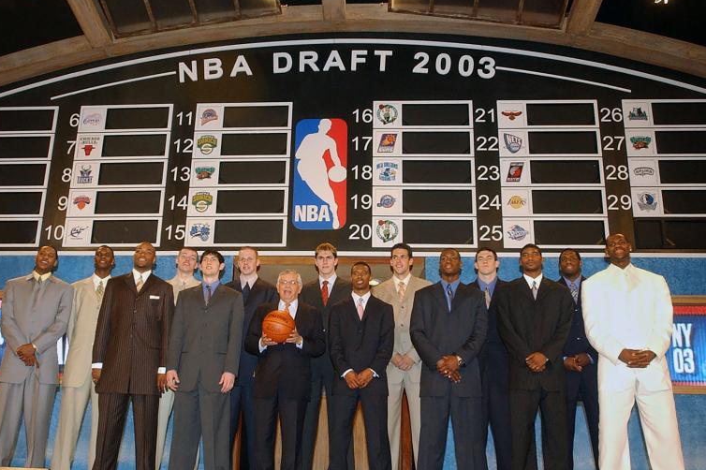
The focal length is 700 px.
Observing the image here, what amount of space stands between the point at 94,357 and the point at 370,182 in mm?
3205

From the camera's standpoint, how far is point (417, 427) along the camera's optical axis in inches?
204

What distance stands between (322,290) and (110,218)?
2.85 meters

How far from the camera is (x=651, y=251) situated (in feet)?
22.3

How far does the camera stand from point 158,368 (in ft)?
16.8

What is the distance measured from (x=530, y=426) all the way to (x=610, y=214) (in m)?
2.83

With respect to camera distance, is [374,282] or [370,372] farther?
[374,282]

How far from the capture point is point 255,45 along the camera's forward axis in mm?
7744

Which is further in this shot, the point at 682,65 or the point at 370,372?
the point at 682,65

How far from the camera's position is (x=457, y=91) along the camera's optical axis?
738 cm

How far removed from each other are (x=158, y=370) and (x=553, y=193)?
4140 millimetres

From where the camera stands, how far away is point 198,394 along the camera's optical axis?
5.03 m

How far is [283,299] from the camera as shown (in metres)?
5.12

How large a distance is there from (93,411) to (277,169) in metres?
2.90

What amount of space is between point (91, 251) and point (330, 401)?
3443 millimetres

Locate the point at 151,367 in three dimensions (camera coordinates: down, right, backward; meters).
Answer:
(0.97, -1.48, -5.10)

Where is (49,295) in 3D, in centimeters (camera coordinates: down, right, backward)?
(51, -259, -590)

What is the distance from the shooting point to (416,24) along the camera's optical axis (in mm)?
7510

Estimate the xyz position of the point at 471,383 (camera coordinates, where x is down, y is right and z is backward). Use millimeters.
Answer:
(1034, 825, -4869)

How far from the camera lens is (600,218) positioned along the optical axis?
6.88 meters

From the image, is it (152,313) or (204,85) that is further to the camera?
(204,85)
